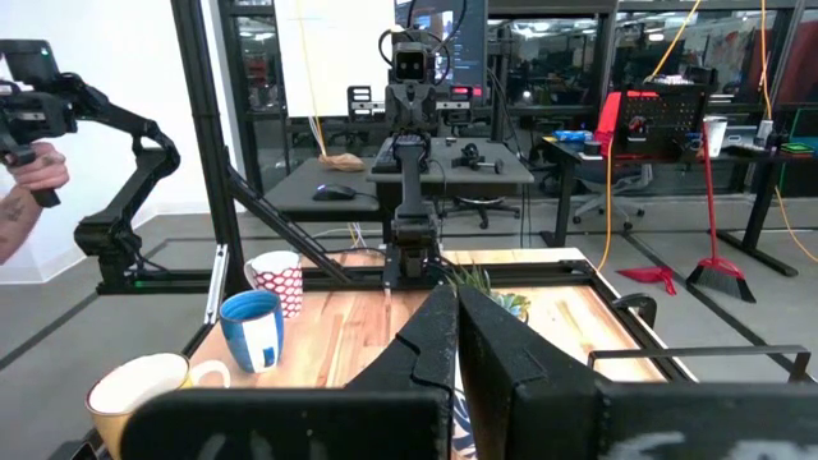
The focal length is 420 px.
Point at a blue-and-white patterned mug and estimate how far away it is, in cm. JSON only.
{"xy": [251, 317], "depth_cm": 62.3}
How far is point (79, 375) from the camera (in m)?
1.751
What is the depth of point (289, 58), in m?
2.802
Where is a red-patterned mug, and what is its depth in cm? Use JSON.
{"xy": [274, 268], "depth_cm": 71.1}
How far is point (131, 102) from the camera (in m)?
2.908
